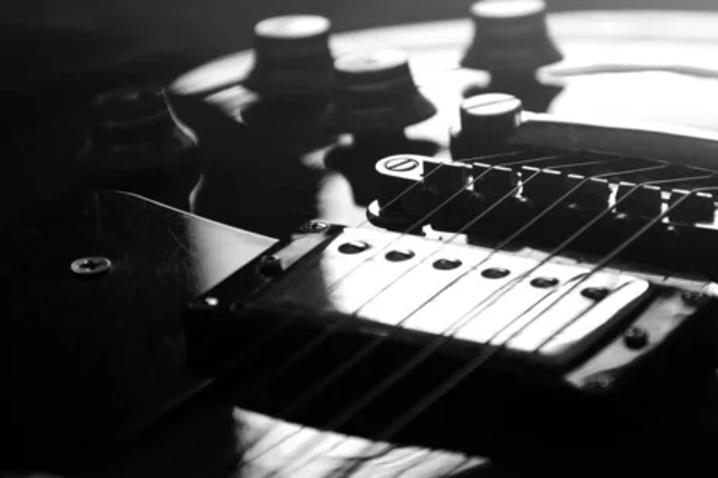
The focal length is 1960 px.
Q: Can the hand, opened 0.0098 m, get around the knurled knob seen at (375, 94)? True or false?
A: false
Q: Which of these two is further from the camera: the guitar pickup seen at (441, 336), the knurled knob seen at (375, 94)?
A: the knurled knob
Q: Between the guitar pickup seen at (441, 336) and the knurled knob seen at (375, 94), what's the distance in m?
A: 0.152 m
Q: How long is the guitar pickup seen at (441, 336) please in m?
A: 0.089 m
